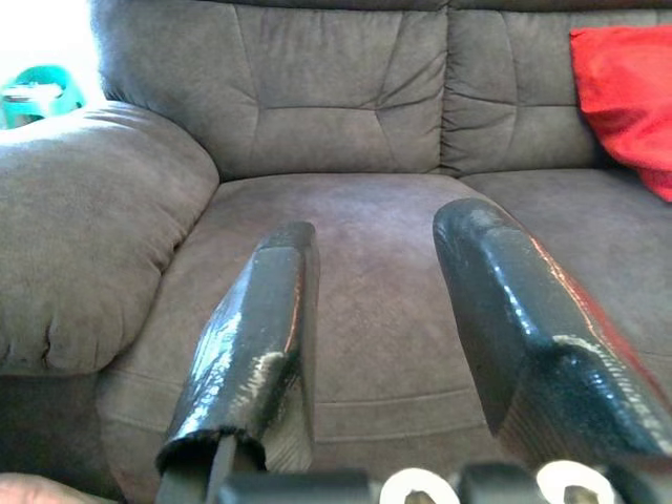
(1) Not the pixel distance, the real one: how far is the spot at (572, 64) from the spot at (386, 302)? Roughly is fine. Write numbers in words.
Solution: seventy-one centimetres
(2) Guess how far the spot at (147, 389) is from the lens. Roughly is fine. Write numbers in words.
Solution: thirty-eight centimetres
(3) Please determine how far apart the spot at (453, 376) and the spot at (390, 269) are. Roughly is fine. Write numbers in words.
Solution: thirteen centimetres
